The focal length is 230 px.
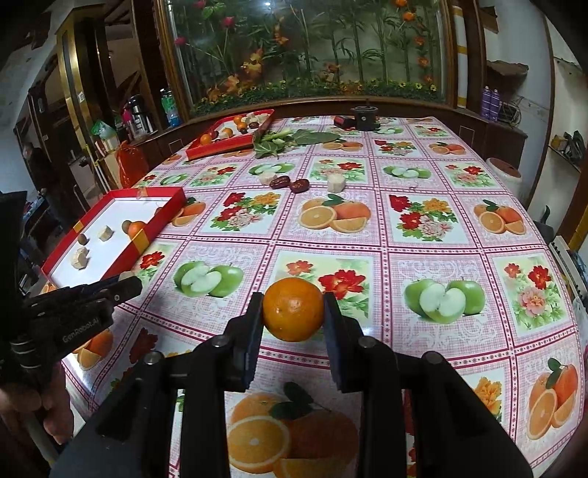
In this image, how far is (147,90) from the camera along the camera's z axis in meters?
1.109

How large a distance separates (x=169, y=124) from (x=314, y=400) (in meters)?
1.799

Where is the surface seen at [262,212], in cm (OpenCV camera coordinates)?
(-3.8, -4.0, 29.7)

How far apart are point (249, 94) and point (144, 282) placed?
4.507 feet

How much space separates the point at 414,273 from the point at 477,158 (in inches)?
13.83

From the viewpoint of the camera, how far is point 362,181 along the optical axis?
322 mm

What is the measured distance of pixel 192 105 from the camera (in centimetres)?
127.4

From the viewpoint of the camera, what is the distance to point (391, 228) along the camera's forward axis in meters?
0.240

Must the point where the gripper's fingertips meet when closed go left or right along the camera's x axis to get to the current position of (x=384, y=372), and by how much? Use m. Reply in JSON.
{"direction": "right", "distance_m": 0.028}

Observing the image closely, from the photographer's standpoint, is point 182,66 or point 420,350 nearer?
point 420,350

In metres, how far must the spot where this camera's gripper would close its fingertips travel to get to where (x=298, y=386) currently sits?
0.065

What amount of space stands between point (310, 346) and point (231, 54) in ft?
5.135

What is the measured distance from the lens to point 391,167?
0.347m

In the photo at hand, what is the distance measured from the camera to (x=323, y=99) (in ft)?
3.555

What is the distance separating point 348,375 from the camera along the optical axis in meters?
0.062

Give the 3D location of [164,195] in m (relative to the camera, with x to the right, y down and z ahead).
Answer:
(-0.234, -0.087, 0.364)

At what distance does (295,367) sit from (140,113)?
206.2 cm

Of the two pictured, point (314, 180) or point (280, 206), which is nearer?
point (280, 206)

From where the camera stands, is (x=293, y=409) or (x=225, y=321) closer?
(x=293, y=409)

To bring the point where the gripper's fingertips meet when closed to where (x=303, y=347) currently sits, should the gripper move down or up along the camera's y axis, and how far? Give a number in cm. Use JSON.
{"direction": "down", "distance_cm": 4.3}

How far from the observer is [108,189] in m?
1.609

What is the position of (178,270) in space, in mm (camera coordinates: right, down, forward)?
(-130, 33, 238)

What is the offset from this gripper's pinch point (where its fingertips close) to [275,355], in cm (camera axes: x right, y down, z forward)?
(-1.3, 4.9, 2.7)

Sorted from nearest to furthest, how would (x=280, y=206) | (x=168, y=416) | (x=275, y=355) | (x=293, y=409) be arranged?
1. (x=168, y=416)
2. (x=293, y=409)
3. (x=275, y=355)
4. (x=280, y=206)

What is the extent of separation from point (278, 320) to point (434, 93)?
60.07 inches

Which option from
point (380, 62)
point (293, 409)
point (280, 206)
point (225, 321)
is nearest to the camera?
point (293, 409)

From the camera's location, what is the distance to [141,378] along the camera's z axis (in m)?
0.050
